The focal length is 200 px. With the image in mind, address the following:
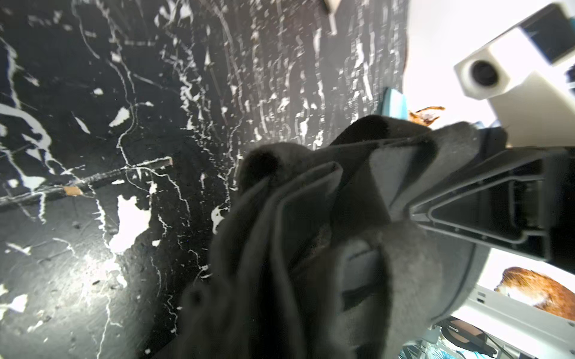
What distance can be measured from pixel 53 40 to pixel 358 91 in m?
0.366

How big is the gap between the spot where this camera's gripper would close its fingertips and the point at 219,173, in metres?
0.128

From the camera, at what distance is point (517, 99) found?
0.131 metres

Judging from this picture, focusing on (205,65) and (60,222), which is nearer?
(60,222)

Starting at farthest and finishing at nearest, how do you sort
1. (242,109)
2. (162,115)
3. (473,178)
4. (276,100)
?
(276,100)
(242,109)
(162,115)
(473,178)

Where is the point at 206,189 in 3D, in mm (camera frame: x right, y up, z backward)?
(-70, -13, -189)

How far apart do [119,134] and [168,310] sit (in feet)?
0.493

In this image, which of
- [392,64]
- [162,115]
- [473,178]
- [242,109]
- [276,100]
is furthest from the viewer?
[392,64]

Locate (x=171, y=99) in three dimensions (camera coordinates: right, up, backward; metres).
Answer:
(-0.085, 0.055, -0.156)

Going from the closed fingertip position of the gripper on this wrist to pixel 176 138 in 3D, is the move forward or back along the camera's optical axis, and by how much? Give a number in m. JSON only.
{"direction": "forward", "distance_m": 0.068}

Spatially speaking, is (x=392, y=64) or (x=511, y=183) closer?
(x=511, y=183)

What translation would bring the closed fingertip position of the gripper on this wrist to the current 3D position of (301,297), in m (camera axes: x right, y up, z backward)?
(0.007, 0.012, 0.029)

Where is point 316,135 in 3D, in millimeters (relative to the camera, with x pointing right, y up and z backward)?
(51, 54, -292)

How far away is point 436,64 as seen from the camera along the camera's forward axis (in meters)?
0.521

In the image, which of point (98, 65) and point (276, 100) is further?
point (276, 100)

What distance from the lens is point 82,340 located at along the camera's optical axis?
0.472 ft

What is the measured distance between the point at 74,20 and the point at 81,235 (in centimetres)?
12.3

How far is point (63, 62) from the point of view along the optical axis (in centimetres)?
11.5

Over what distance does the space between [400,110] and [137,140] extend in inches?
21.83

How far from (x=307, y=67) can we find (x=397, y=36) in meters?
0.325

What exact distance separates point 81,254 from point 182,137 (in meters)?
0.100

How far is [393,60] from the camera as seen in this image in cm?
44.1

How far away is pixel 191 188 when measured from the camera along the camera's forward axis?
179mm

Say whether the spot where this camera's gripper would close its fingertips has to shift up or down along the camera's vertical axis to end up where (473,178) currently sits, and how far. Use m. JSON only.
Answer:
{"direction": "up", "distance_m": 0.048}

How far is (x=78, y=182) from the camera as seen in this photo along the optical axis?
0.128 metres

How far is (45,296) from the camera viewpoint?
0.127m

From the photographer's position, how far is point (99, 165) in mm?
134
